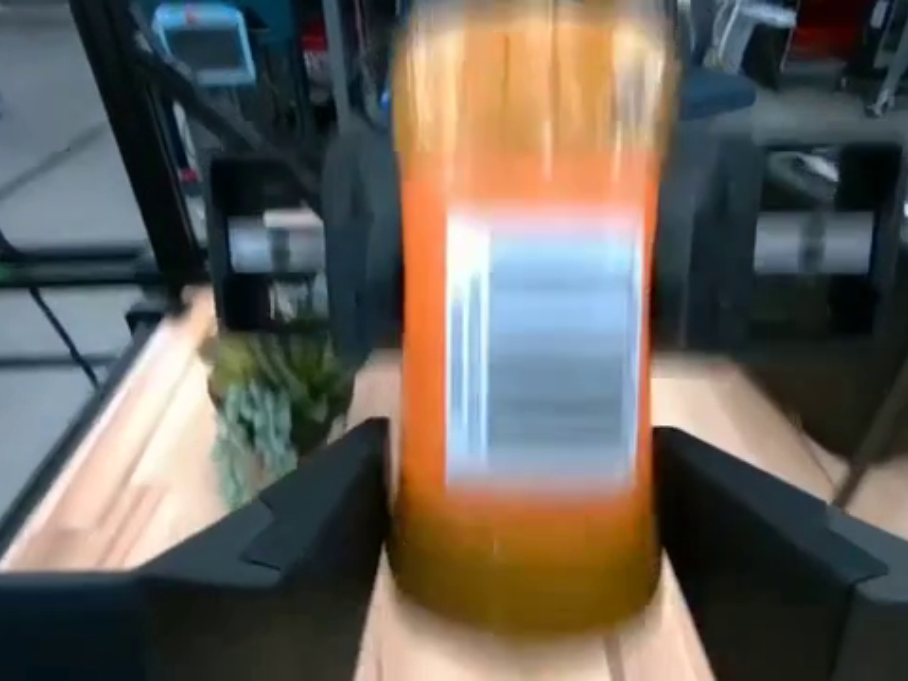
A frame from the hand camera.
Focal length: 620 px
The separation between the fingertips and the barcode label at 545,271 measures 3.8 cm.
